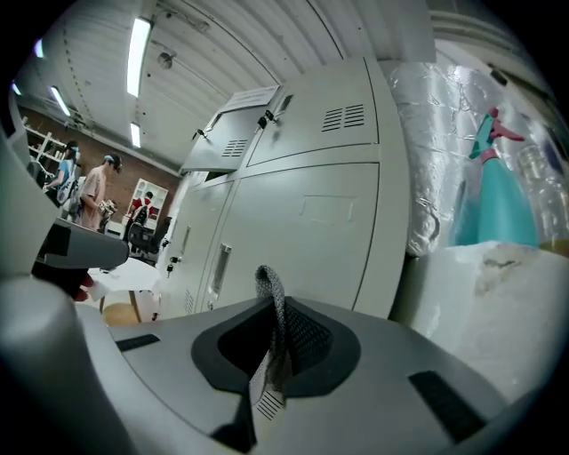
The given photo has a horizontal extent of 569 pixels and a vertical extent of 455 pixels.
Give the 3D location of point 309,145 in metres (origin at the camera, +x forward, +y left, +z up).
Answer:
(0.195, -0.042, 0.137)

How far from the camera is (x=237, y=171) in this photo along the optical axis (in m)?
0.31

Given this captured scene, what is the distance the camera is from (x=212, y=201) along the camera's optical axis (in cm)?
35.0

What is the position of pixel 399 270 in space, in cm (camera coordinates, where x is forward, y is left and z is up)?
(9.2, -9.9, -3.5)

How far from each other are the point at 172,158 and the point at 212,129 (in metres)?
4.71

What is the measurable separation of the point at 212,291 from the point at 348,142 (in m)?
0.34

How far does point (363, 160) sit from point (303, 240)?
4.77 inches

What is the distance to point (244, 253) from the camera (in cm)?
20.9

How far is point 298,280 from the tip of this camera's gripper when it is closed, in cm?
4.5

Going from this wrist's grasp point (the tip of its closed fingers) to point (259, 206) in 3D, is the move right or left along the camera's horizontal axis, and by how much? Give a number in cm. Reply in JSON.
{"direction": "left", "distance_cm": 3.4}

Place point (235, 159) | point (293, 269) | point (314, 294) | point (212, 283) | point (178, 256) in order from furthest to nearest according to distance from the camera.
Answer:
point (178, 256)
point (235, 159)
point (212, 283)
point (293, 269)
point (314, 294)

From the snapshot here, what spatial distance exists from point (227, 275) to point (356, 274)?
0.668ft

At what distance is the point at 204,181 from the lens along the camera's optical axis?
18.73 inches

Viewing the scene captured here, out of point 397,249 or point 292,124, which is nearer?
point 397,249

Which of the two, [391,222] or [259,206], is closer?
[391,222]

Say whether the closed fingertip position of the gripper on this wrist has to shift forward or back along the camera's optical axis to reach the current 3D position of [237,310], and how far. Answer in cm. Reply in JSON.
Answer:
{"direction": "back", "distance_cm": 2.7}

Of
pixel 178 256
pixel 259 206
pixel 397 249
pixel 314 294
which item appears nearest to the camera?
pixel 397 249

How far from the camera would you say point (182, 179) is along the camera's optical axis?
3767 mm

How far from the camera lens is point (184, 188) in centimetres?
340.6

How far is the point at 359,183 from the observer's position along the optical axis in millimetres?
134

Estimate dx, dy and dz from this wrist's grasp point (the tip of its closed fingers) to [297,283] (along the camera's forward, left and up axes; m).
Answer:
(0.037, -0.022, -0.008)

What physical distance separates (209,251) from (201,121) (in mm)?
2800

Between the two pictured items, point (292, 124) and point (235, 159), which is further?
point (235, 159)

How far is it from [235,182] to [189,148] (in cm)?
379.5

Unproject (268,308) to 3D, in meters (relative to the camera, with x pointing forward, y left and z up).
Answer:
(0.093, 0.011, -0.061)

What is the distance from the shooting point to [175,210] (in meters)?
3.29

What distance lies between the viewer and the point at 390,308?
0.09 metres
